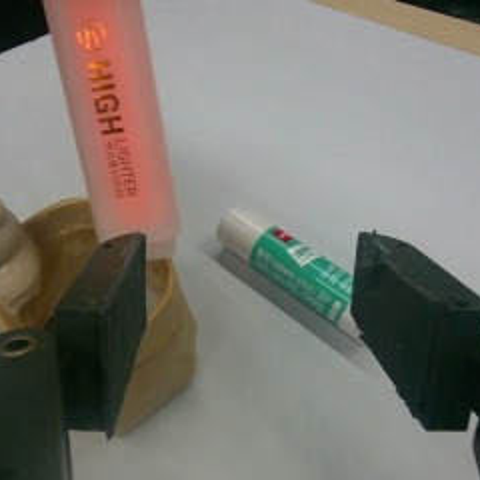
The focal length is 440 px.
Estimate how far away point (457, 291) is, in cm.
7.2
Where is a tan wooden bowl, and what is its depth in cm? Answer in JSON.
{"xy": [61, 227], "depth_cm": 18.3}
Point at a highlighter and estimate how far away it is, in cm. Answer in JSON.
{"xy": [99, 35], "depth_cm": 10.9}
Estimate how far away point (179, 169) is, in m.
0.305
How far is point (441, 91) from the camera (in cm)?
34.0
